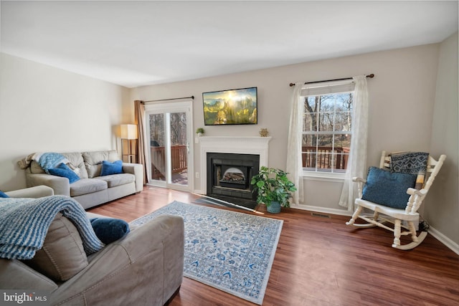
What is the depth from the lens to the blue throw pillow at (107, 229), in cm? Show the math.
Edge pixels: (92, 228), (129, 228)
True size across the view ≈ 20.6 cm
Size in pixels = 129 - 92 = 37 px
Focal length ≈ 190 px
Depth = focal length · true size / size in pixels = 190 · 20.6 / 37 = 105.8 cm
